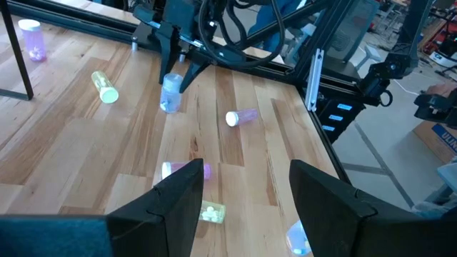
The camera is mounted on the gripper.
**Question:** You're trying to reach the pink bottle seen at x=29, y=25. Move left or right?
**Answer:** left

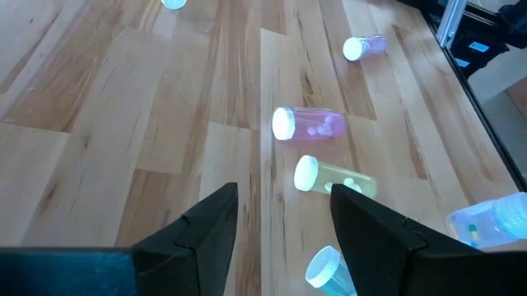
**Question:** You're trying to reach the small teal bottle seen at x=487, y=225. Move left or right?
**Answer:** right

